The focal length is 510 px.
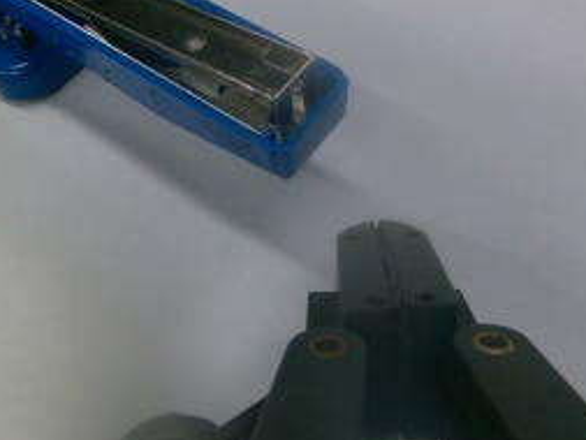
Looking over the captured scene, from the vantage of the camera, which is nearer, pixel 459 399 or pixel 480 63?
pixel 459 399

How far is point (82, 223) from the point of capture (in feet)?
0.419

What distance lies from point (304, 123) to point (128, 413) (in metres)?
0.071

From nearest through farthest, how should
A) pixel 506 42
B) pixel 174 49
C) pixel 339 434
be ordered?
pixel 339 434 → pixel 174 49 → pixel 506 42

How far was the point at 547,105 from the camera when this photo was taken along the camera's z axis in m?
0.138

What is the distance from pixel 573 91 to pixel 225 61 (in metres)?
0.101

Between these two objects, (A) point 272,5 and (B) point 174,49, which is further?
(A) point 272,5

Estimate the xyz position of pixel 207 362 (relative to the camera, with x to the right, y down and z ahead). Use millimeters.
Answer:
(-19, 31, 111)

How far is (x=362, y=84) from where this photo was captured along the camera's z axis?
0.470 ft

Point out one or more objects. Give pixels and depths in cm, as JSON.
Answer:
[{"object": "magazine", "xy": [288, 96], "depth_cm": 9.7}]

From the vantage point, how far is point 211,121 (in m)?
0.102

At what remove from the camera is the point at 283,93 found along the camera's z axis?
96 millimetres

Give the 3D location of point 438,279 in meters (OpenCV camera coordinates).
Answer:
(0.024, 0.010, 0.080)

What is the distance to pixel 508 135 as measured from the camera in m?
0.134

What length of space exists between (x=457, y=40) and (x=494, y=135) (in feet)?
0.115

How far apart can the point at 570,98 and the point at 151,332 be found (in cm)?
12.8

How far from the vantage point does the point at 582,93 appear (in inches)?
5.47

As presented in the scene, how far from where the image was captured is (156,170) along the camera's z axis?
0.438ft
